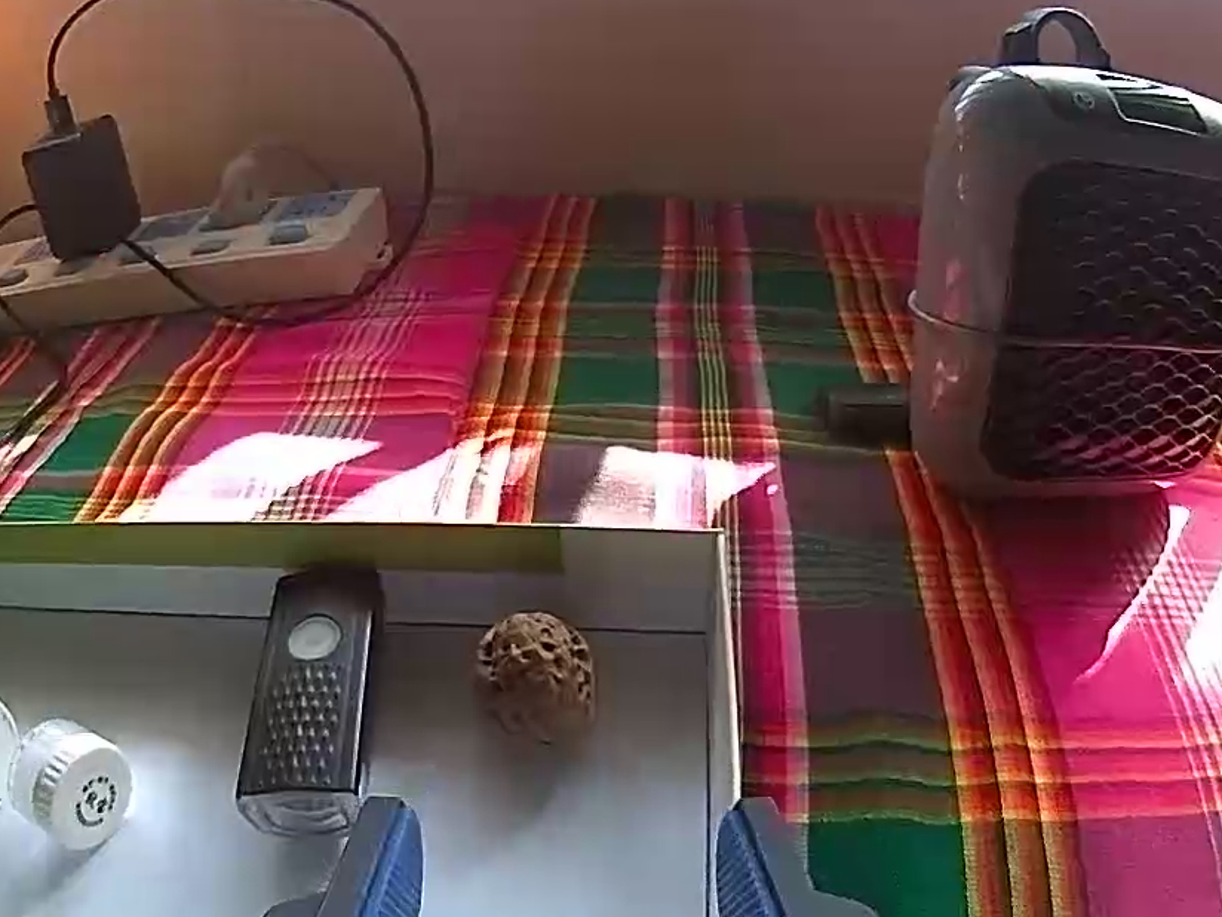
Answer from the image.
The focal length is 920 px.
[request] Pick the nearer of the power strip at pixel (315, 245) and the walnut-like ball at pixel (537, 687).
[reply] The walnut-like ball.
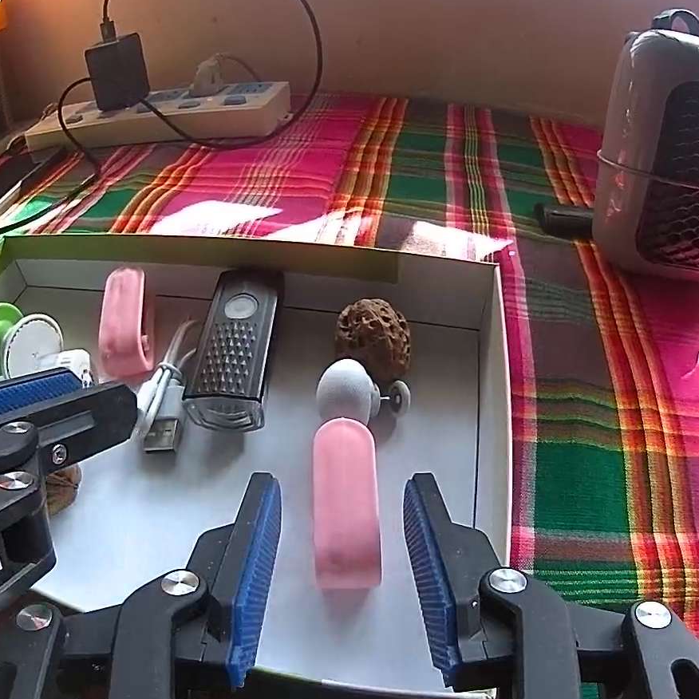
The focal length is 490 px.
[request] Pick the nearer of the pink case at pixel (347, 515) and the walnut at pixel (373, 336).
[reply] The pink case.
